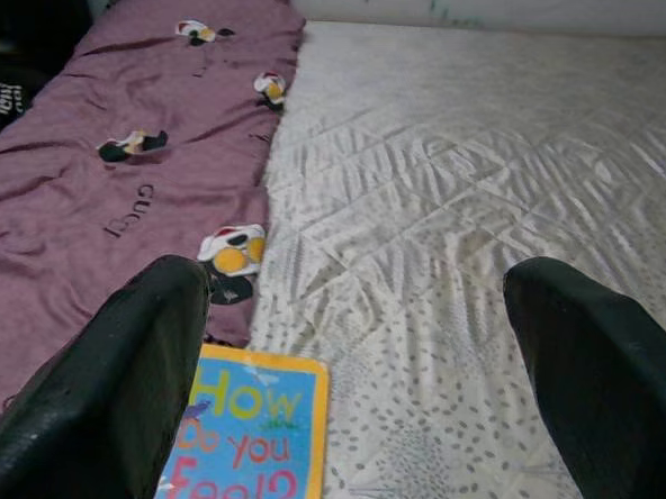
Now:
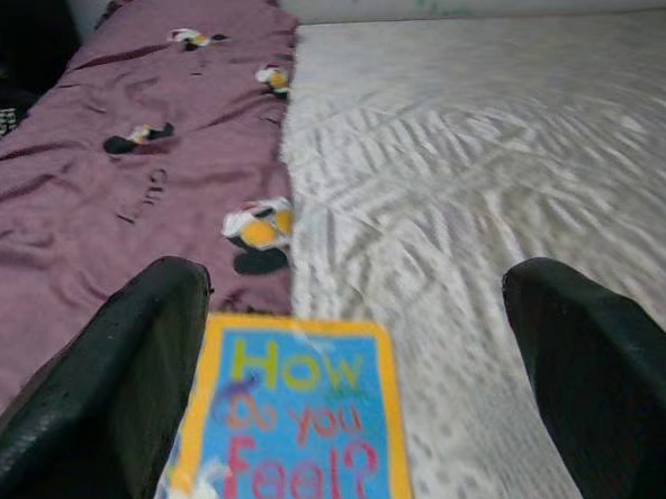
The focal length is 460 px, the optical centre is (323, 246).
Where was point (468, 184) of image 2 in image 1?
[433, 224]
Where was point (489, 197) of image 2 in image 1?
[450, 240]
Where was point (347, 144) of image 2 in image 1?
[330, 167]
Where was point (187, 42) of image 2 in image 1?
[193, 35]
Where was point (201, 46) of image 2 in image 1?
[207, 41]
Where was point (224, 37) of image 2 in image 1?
[231, 33]
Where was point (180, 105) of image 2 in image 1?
[177, 109]
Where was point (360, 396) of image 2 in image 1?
[292, 428]
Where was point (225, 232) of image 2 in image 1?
[200, 255]
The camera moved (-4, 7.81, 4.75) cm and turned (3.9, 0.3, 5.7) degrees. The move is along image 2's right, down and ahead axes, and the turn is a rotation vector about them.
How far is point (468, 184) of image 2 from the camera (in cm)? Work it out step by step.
In image 1: (433, 224)
Lens distortion: small
Without the rotation = (433, 224) rotated by (-3.9, -0.3, -5.7) degrees = (429, 245)
Shift in y = 245 - 184 = 61 px
Pixels from centre = 245 - 246 = -1 px
Depth = (focal length × move down - pixels from centre × move ahead) / shift = (460 × 7.81 - (-1) × 4.75) / 61 = (3592.6 - (-4.75)) / 61 = 3597.35 / 61 = 59.0 cm
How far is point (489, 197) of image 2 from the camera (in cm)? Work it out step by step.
In image 1: (450, 240)
Lens distortion: small
Without the rotation = (450, 240) rotated by (-3.9, -0.3, -5.7) degrees = (448, 259)
Shift in y = 259 - 197 = 62 px
Pixels from centre = 259 - 246 = 13 px
Depth = (focal length × move down - pixels from centre × move ahead) / shift = (460 × 7.81 - 13 × 4.75) / 62 = (3592.6 - 61.75) / 62 = 3530.85 / 62 = 56.9 cm
